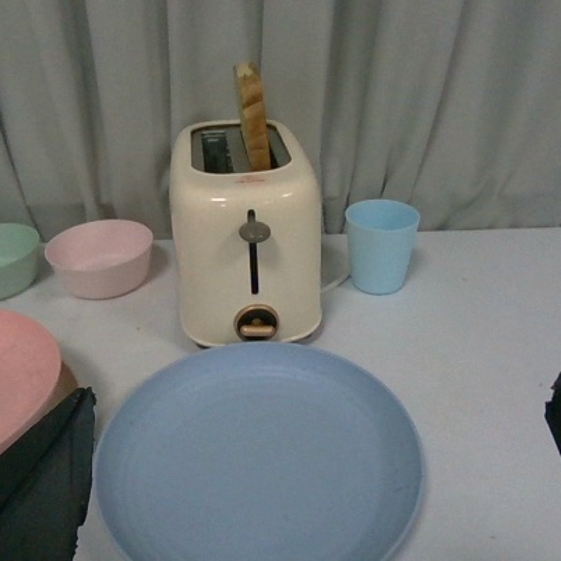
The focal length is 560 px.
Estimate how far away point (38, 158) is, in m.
0.648
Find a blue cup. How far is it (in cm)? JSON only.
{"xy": [381, 244], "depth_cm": 56.4}
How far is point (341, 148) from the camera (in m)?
0.650
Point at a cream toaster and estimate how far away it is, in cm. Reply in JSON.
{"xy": [244, 253], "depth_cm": 45.2}
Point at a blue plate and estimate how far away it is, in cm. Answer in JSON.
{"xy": [257, 469], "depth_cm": 39.7}
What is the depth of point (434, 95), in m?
0.602
